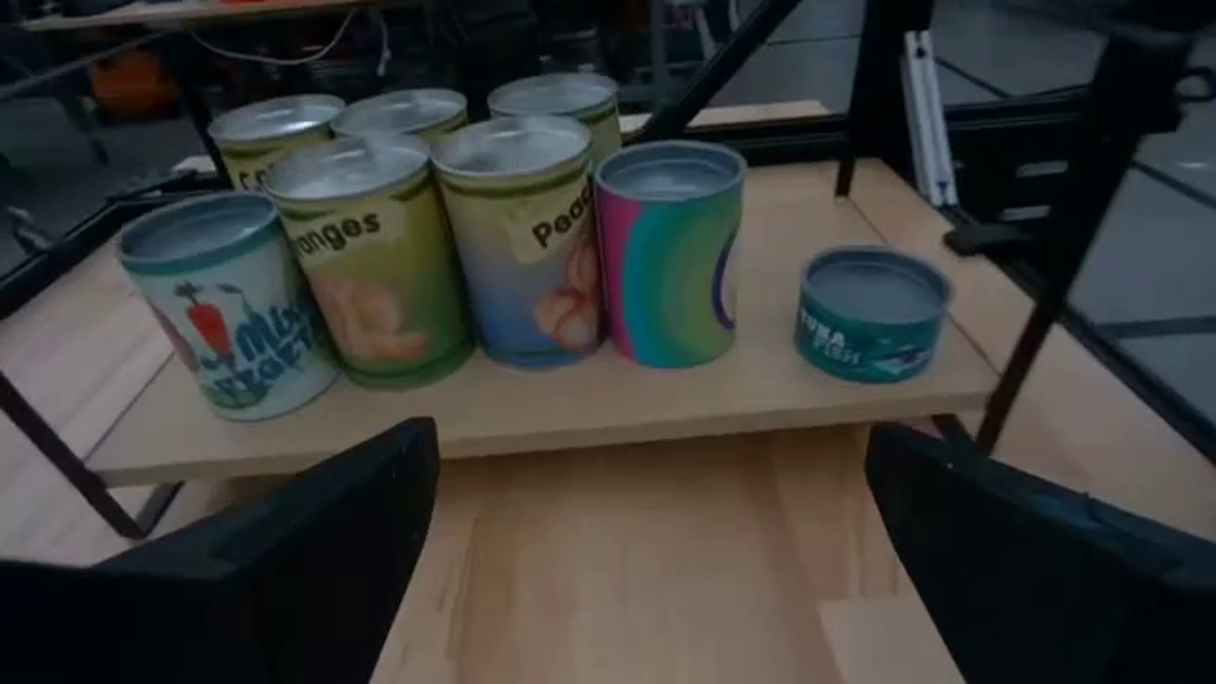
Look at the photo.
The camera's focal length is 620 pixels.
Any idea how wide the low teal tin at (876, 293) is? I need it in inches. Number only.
2.3
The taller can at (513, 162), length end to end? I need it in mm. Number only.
112
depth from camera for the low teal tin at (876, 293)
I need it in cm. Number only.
27.9
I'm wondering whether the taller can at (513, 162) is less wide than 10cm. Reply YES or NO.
YES
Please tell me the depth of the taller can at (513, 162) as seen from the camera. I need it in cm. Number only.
24.9
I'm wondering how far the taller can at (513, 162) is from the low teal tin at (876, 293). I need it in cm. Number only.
17.0
